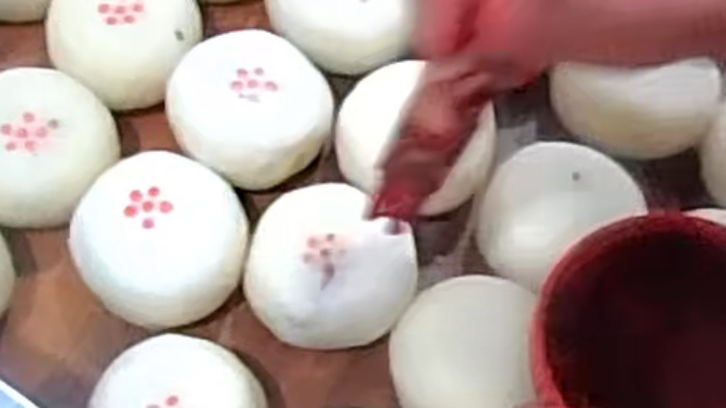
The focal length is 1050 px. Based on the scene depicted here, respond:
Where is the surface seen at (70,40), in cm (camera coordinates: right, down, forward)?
(-9.0, -5.1, 32.0)

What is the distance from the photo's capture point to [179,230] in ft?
0.969

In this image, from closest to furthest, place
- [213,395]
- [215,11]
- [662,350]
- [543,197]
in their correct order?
1. [662,350]
2. [213,395]
3. [543,197]
4. [215,11]

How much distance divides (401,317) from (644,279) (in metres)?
0.071

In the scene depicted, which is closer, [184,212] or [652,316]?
[652,316]

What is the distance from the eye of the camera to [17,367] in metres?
0.294

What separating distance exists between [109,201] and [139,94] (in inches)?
1.69

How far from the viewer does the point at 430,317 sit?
0.975 feet

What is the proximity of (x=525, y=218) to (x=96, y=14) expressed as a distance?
144mm

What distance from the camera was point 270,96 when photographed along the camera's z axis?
1.039ft

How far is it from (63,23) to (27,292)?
3.34 inches

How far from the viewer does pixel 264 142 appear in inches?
12.31

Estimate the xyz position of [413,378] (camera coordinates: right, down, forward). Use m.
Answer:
(0.014, 0.048, 0.292)

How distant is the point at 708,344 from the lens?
25.0 cm

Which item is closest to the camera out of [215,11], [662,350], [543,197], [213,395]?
[662,350]

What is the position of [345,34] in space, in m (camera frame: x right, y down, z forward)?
(-0.006, -0.053, 0.336)

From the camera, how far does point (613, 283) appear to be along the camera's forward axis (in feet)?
0.843

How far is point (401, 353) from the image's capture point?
295 mm

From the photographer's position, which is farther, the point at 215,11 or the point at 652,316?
the point at 215,11

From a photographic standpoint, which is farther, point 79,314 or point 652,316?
point 79,314

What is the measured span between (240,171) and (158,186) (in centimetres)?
2.6

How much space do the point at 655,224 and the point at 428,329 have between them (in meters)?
0.068

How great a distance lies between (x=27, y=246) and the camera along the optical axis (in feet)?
1.017
